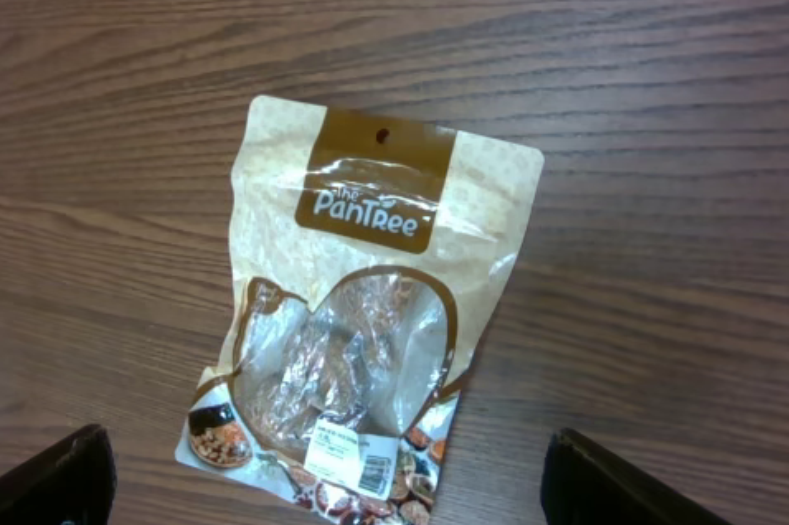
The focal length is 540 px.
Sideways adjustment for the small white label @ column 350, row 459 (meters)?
Right by 0.013m
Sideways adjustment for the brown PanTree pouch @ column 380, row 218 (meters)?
Right by 0.027m
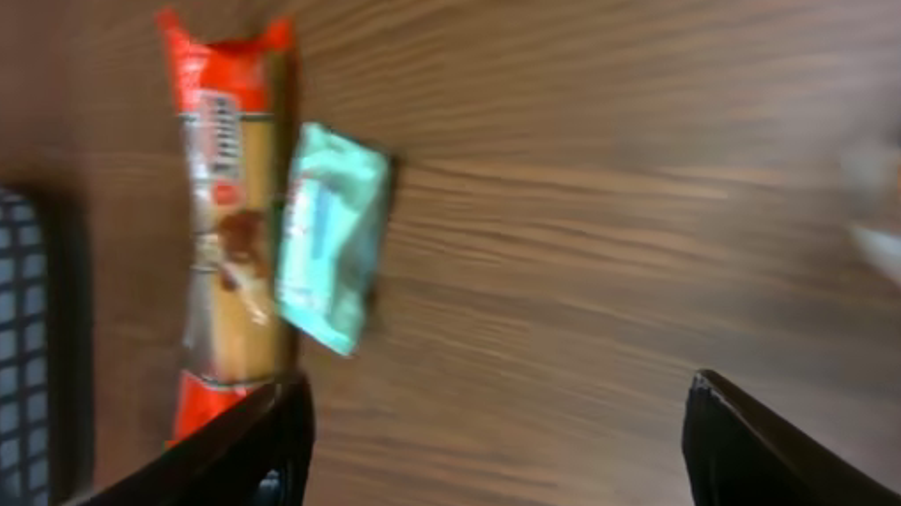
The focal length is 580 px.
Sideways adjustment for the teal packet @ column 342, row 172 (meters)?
Left by 0.093m
